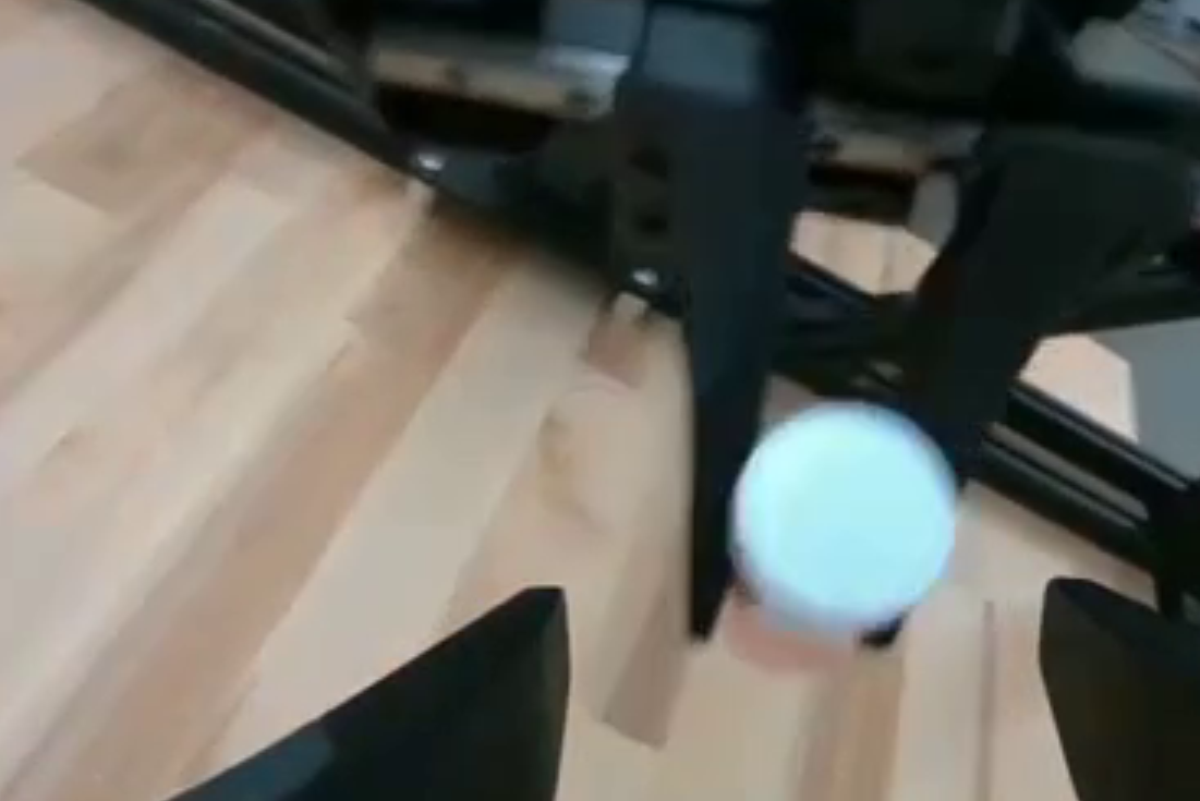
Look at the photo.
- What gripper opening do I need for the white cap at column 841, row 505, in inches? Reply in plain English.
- The physical width of the white cap at column 841, row 505 comes out to 1.0 inches.
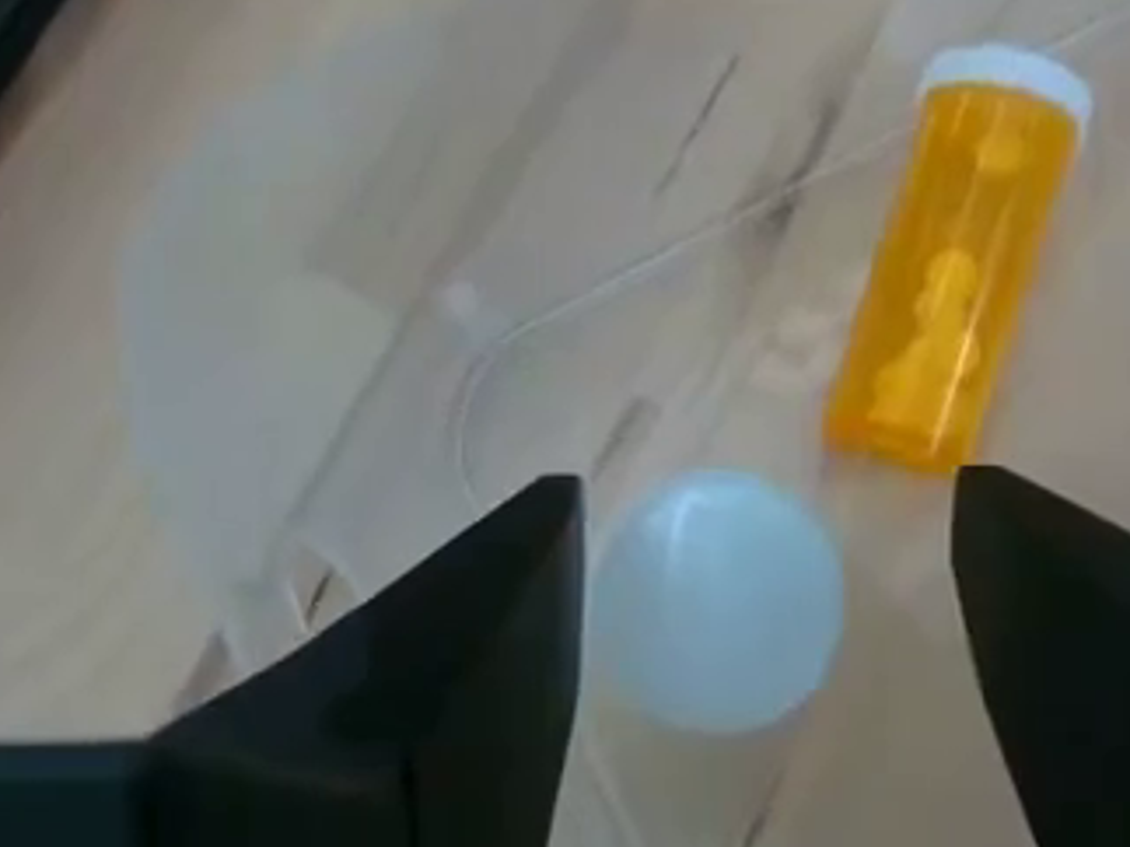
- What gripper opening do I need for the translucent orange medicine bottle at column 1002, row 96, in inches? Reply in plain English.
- The physical width of the translucent orange medicine bottle at column 1002, row 96 comes out to 0.9 inches.
